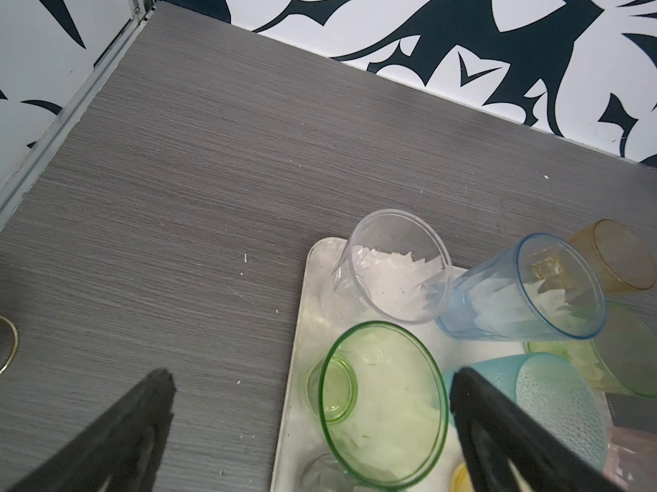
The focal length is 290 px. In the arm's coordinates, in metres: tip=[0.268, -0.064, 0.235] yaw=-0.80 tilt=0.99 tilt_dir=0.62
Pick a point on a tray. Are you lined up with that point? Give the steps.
Tray: pixel (300, 444)
Where the gripper would land if lowered vertically: (256, 391)
Gap right in the image ≈ 0.043 m
Gap up in the image ≈ -0.040 m
Image right, in the arm's axes = (cos(yaw), sin(yaw)) = (cos(-0.80), sin(-0.80)) = (0.697, -0.717)
Image up, in the arm's axes = (-sin(yaw), cos(yaw)) = (0.717, 0.697)
Move = gap right × image right + gap up × image up = 0.043 × (0.697, -0.717) + (-0.040) × (0.717, 0.697) = (0.001, -0.059) m
New position = tip + move = (0.268, -0.064) + (0.001, -0.059) = (0.269, -0.123) m
Length of the move = √(0.001² + (-0.059)²) = 0.059 m
Lined up (within 0.02 m)? 0.059 ≥ 0.02, so no
